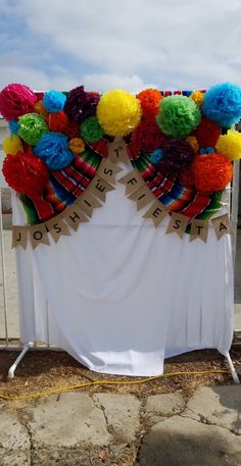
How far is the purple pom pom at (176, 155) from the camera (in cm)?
308.8
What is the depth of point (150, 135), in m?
3.137
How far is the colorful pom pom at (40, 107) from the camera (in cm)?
323.4
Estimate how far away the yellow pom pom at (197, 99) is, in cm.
311.9
